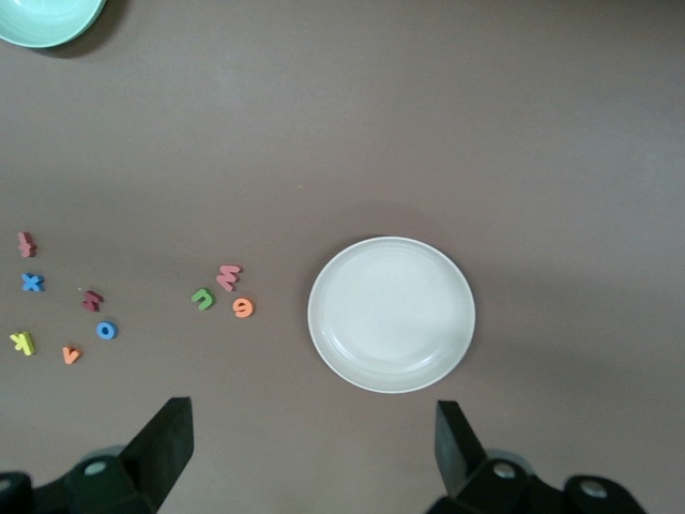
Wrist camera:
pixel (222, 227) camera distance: 524 millimeters
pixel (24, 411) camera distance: 627 millimeters
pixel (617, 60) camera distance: 432 millimeters
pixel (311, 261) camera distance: 520 millimeters
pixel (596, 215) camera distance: 467 millimeters
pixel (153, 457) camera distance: 118 millimeters
